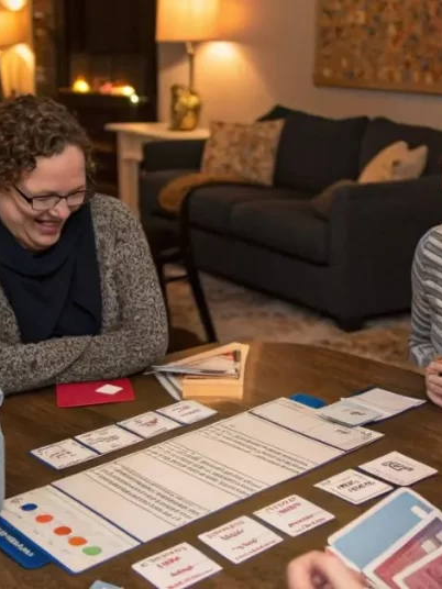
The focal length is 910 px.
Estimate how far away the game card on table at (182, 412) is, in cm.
168.1
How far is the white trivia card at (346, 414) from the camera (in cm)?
166.7
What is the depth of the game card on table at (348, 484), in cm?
139.6
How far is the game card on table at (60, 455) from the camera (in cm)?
150.6
